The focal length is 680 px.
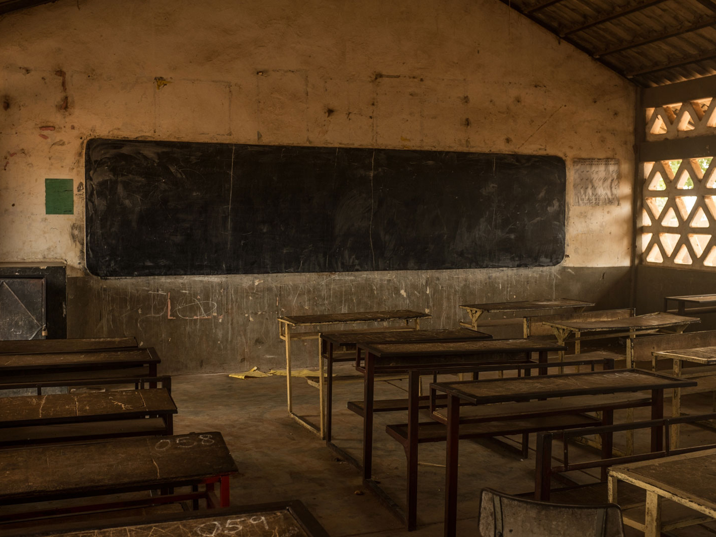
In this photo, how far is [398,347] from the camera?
3569mm

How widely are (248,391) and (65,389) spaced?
1.38 metres

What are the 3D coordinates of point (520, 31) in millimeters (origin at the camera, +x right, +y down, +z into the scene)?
(1658, -2421, 6948)

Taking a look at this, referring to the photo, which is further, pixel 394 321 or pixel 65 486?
pixel 394 321

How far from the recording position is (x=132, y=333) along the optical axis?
5.78m

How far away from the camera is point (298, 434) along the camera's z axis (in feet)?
14.2

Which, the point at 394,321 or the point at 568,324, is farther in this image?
the point at 394,321

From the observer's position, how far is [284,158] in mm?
6121

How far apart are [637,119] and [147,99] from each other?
5.18 m

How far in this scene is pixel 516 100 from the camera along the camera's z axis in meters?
6.96

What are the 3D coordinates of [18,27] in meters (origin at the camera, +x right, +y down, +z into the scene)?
(-2.70, -1.92, 5.32)

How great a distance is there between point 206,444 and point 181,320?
395 centimetres

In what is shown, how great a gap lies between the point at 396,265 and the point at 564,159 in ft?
7.26

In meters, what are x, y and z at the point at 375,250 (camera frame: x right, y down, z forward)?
(0.17, -0.17, 6.52)

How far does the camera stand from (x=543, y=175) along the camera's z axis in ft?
23.3

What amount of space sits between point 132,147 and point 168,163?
0.32m

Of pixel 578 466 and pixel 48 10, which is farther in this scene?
pixel 48 10

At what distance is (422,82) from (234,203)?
221 cm

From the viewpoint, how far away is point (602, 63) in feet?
23.9

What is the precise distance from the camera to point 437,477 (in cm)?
358

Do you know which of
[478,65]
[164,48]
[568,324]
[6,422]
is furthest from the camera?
[478,65]

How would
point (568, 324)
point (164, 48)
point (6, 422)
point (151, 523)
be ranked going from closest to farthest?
point (151, 523), point (6, 422), point (568, 324), point (164, 48)

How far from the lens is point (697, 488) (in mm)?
1799
